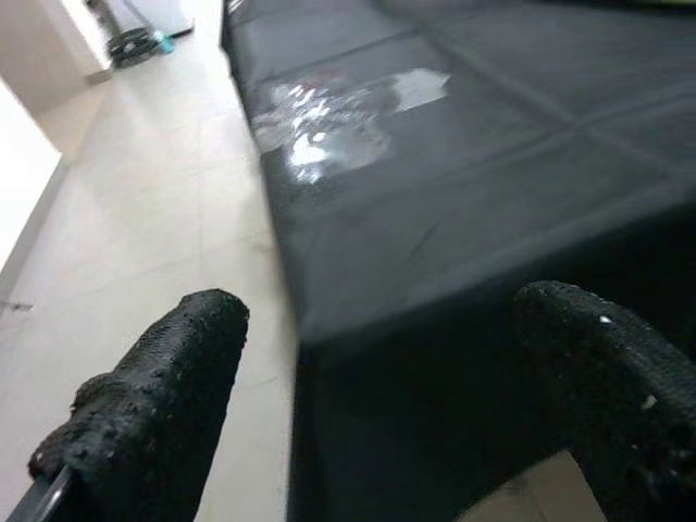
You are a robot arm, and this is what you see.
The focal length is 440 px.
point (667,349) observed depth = 6.7 cm
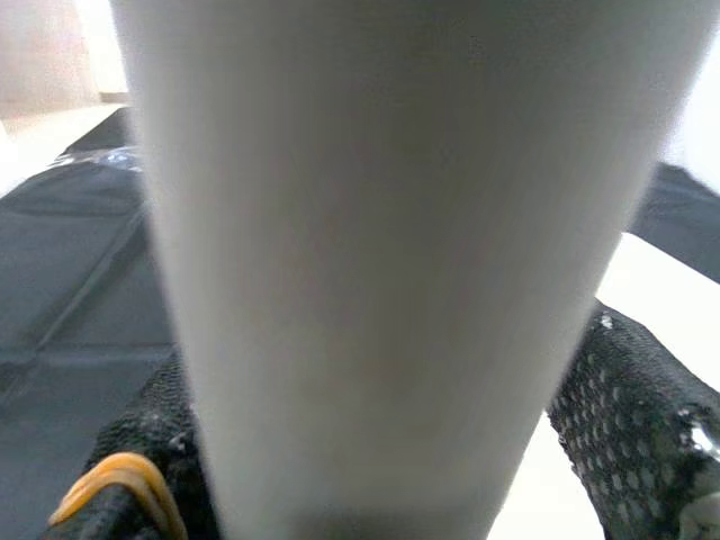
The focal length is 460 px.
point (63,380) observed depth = 27.3 cm
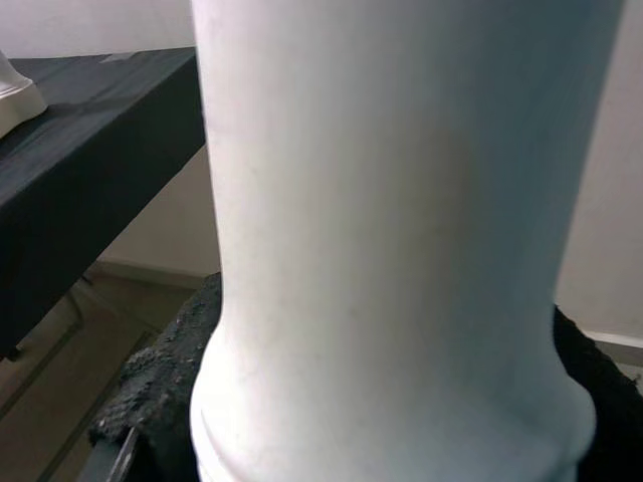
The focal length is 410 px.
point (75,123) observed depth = 44.1 cm
